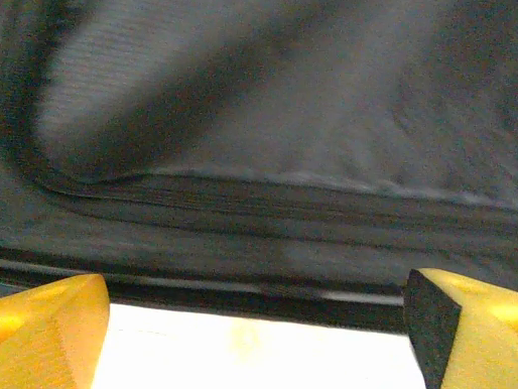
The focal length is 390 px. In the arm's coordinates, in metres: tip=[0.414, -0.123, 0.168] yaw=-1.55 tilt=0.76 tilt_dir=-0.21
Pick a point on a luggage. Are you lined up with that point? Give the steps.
Luggage: at (278, 56)
Going straight down, the gripper lands at: (227, 282)
Error right in the image ≈ 0.027 m
Error up in the image ≈ 0.103 m
Image right, in the arm's axes = (cos(yaw), sin(yaw)) = (cos(-1.55), sin(-1.55)) = (0.021, -1.000)
Image up, in the arm's axes = (-sin(yaw), cos(yaw)) = (1.000, 0.021)
Move = error right × image right + error up × image up = 0.027 × (0.021, -1.000) + 0.103 × (1.000, 0.021) = (0.104, -0.025) m
Goal = tip + move = (0.414, -0.123) + (0.104, -0.025) = (0.518, -0.148) m
Distance to move = √(0.104² + (-0.025)²) = 0.107 m
Lined up (within 0.02 m)? 0.107 ≥ 0.02, so no
